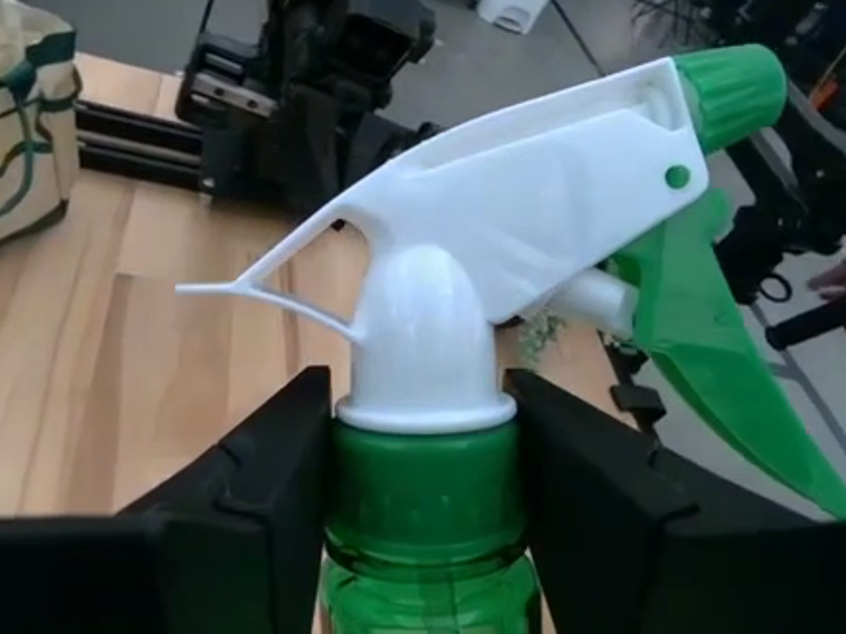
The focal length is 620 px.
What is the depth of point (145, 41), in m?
2.307
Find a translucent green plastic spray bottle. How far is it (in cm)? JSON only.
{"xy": [545, 189], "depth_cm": 8.9}
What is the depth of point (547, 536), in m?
0.085
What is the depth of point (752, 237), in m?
0.743
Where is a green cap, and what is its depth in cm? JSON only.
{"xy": [733, 75], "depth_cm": 10.4}
